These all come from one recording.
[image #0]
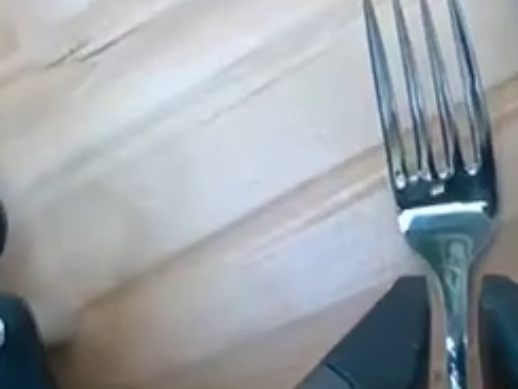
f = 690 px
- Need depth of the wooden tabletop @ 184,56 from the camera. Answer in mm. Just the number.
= 197
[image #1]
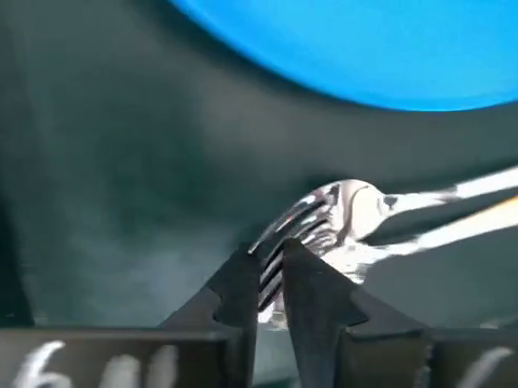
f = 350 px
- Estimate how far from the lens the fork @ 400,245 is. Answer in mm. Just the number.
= 141
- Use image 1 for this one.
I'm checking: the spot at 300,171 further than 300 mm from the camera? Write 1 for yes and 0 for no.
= 0
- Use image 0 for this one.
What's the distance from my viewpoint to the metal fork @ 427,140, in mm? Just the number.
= 165
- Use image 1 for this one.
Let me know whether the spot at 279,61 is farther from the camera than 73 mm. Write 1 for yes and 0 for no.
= 1
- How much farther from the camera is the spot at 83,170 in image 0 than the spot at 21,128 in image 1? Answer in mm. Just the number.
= 106
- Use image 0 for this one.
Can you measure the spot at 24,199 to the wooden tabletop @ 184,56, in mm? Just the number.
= 63
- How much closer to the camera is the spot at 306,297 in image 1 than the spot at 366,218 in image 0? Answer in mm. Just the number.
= 96
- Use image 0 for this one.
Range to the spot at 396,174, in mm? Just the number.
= 167
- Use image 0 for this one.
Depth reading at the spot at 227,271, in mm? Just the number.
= 186
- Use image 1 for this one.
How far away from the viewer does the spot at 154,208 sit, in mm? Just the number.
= 116
